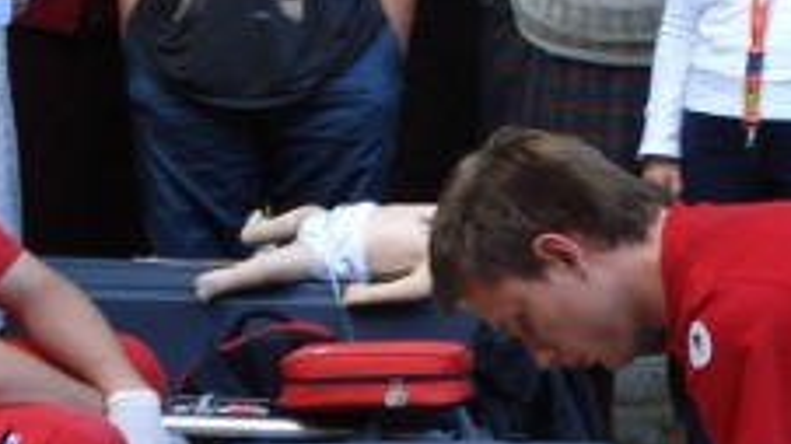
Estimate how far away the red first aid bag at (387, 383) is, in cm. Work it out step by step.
Opposite edges: (280, 380), (473, 371)
True span ~ 36.3 cm
Span in pixels = sqrt((473 - 280)**2 + (380 - 371)**2) = 193 px
Focal length ~ 3150 px
Depth = focal length * true span / span in pixels = 3150 * 36.3 / 193 = 592.5 cm
